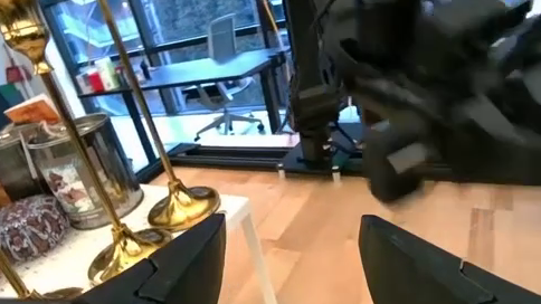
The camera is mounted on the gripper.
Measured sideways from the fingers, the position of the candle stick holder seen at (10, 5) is 149 millimeters left.
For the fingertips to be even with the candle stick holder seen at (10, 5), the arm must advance 122 millimeters.
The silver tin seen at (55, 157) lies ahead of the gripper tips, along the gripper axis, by 199 millimeters.
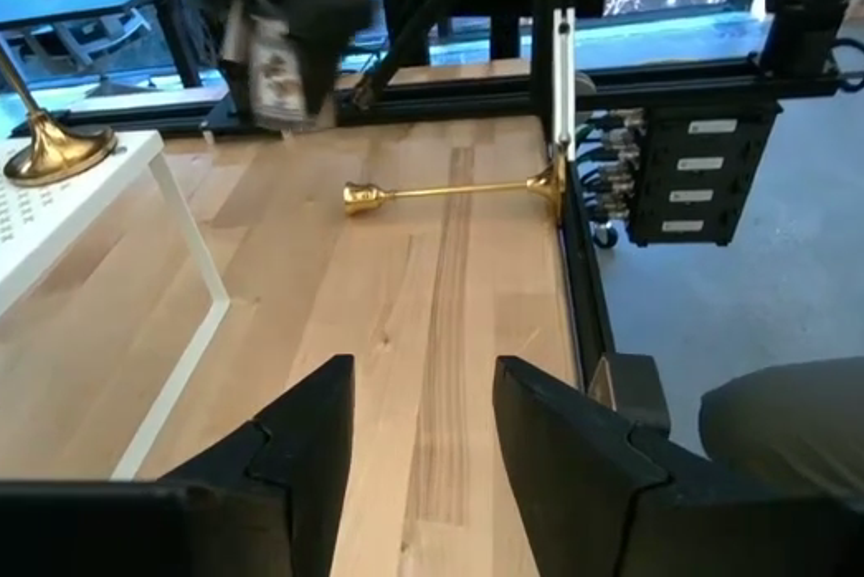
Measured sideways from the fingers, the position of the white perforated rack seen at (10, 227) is 201 millimeters left.
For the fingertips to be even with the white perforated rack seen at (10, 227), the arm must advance 174 millimeters.
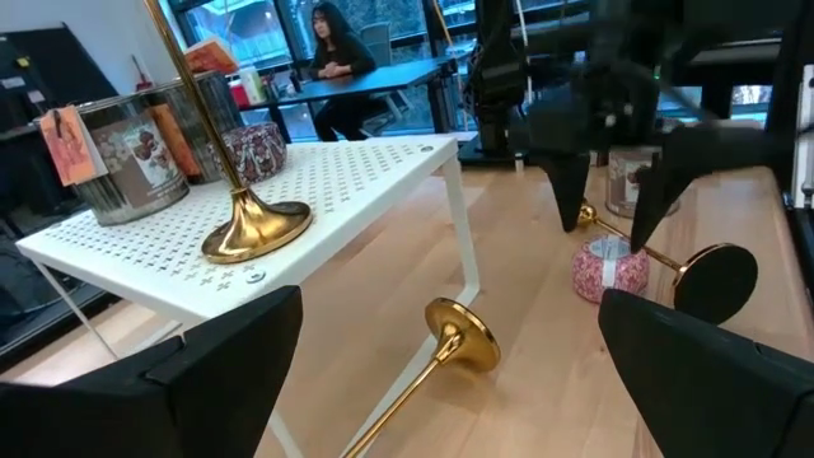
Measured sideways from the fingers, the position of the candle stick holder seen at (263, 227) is 95 millimeters left.
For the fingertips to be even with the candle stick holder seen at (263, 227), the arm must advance 127 millimeters.
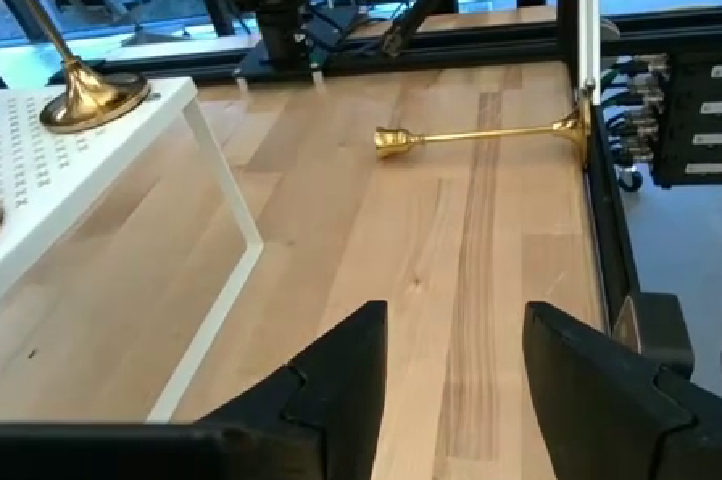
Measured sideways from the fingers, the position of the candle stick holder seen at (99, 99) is 196 millimeters left.
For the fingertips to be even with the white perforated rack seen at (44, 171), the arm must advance 174 millimeters.
